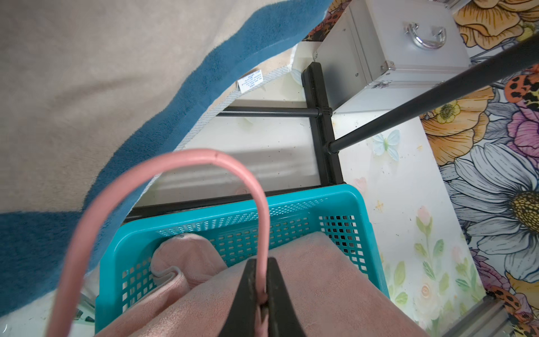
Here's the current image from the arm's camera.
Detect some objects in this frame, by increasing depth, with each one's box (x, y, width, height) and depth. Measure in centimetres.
pink towel: [151, 233, 76, 56], 29.6 cm
turquoise plastic basket: [95, 185, 294, 148], 33.5 cm
black metal rack: [125, 35, 414, 187], 40.1 cm

